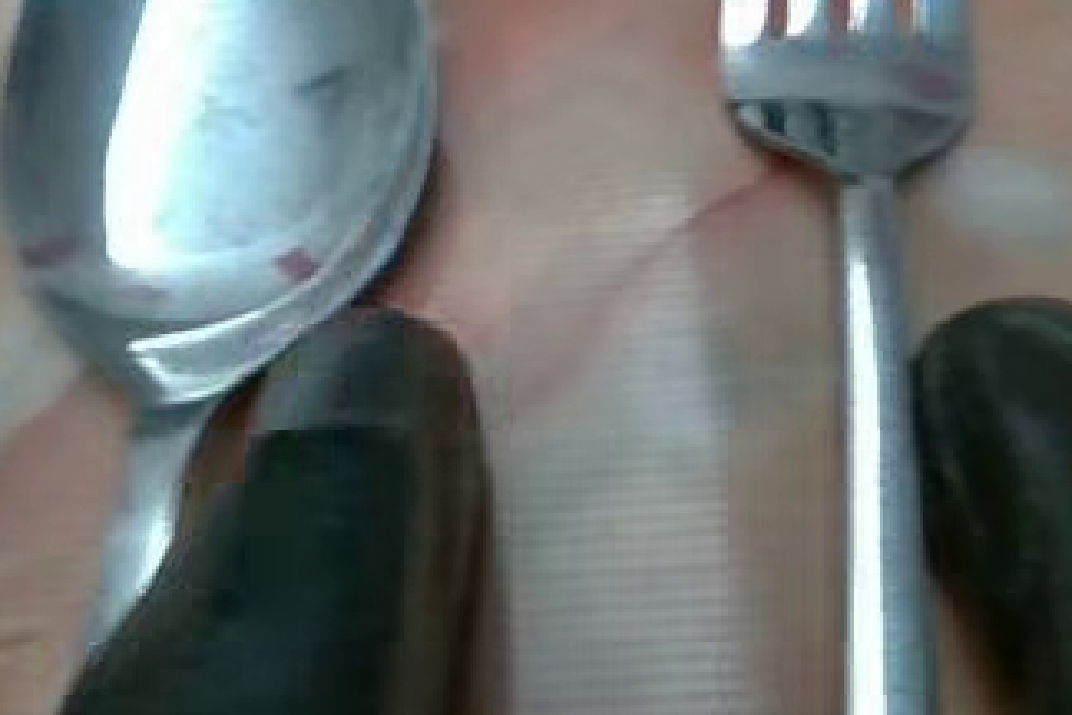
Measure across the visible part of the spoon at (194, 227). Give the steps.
Real span ≈ 3.6 cm
Edges: (21, 264), (423, 180)
Span in the image = √((423 − 21)² + (264 − 180)²) = 411 px
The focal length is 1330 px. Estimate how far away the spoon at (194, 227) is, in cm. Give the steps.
Depth = focal length × real span ÷ span in the image = 1330 × 3.6 ÷ 411 = 11.6 cm
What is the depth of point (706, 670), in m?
0.09
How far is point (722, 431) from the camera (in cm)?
10.5
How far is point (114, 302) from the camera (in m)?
0.11
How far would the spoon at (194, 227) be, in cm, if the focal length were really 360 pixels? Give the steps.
Depth = focal length × real span ÷ span in the image = 360 × 3.6 ÷ 411 = 3.2 cm
